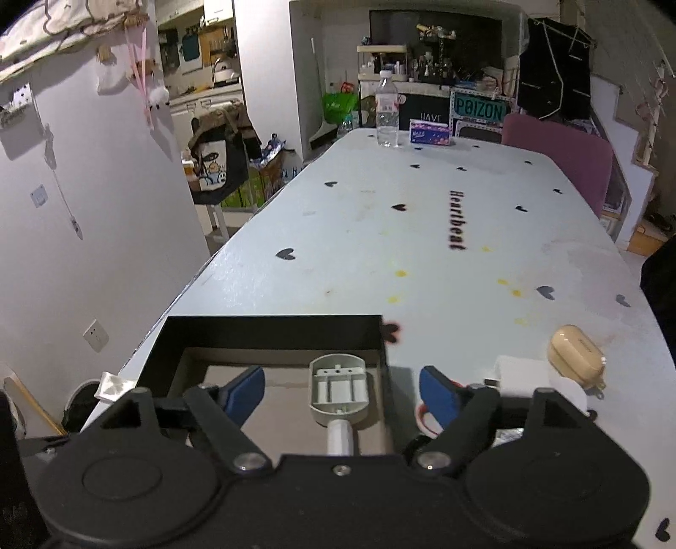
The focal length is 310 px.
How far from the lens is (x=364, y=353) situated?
0.283 meters

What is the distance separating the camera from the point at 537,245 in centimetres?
44.7

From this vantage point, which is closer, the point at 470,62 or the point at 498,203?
the point at 498,203

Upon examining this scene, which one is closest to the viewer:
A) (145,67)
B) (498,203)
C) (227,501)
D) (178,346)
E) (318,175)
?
(227,501)

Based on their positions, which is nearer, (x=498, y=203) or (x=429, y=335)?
(x=429, y=335)

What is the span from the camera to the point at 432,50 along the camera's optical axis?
4.983 ft

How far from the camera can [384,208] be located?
21.19 inches

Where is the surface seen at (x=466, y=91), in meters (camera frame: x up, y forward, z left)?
(1.227, 1.526, -0.736)

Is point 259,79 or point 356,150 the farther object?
point 259,79

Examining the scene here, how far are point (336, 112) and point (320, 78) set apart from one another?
0.324 m

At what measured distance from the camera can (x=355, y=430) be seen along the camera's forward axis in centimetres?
24.3

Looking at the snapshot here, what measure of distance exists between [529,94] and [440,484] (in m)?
2.034

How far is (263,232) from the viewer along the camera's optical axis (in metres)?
0.499

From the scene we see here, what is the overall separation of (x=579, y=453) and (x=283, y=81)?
2.293 metres

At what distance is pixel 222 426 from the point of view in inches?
2.60

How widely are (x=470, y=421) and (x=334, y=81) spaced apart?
2.617 meters

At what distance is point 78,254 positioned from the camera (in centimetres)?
76.7

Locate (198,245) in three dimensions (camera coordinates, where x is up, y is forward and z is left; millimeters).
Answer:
(226, 1387, 706)

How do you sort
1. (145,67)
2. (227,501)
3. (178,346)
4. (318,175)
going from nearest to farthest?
1. (227,501)
2. (178,346)
3. (318,175)
4. (145,67)

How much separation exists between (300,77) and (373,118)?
58.6 centimetres

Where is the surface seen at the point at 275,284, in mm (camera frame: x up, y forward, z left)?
(10, 399, 90)

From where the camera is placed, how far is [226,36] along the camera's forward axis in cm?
178.6

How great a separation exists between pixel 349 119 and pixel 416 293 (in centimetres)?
204.0
